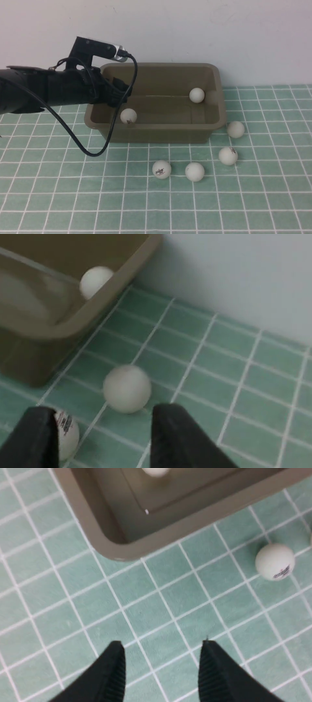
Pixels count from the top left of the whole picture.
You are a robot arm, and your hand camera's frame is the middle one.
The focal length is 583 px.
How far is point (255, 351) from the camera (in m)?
0.582
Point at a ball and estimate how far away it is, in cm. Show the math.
Pixel: (68, 434)
Edge pixels: (66, 411), (70, 457)
Size in the image = sqrt((70 - 66)^2 + (457 - 411)^2) = 46 px
Actual size ≈ 3.3 cm
Distance = focal length * actual size / size in the image = 583 * 3.3 / 46 = 41.8 cm
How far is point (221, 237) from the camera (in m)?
0.581
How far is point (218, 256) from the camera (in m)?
0.594
